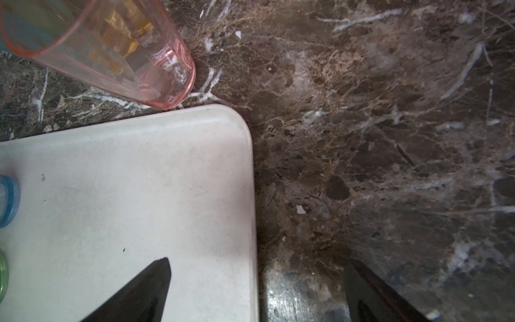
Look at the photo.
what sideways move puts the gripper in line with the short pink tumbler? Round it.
left 3 in
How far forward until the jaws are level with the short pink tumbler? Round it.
around 2 in
